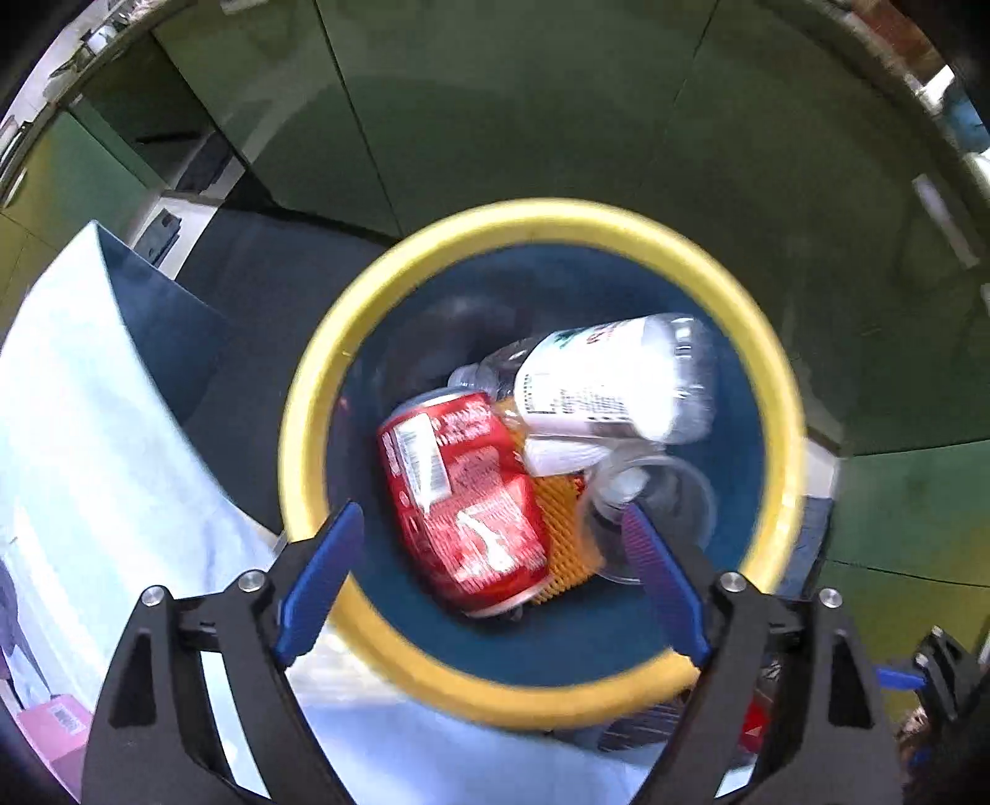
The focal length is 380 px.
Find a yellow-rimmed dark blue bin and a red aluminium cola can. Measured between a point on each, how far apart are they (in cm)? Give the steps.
Yellow-rimmed dark blue bin: pixel (493, 275), depth ≈ 19.3 cm
Red aluminium cola can: pixel (458, 482), depth ≈ 18.6 cm
Offset across the image ≈ 10.8 cm
Depth offset = 19.3 − 18.6 = 0.7 cm
Distance = √(offset across the image² + depth offset²) = √(10.8² + 0.7²) = 10.8 cm
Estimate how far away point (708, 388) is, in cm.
18.1
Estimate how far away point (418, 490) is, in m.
0.18
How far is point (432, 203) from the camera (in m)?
0.62
